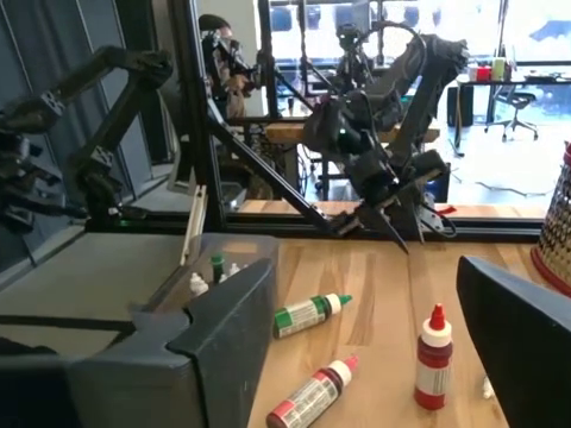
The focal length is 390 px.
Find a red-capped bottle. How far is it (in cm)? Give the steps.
Location: (434, 339)
Edges: (418, 356), (450, 358)
Apparent size = sqrt((450 - 418)**2 + (358 - 356)**2) = 32 px
Real size ~ 3.0 cm
Depth = focal length * real size / apparent size = 390 * 3.0 / 32 = 36.6 cm
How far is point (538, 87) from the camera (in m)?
3.892
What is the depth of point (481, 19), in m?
3.690
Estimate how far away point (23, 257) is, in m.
2.356
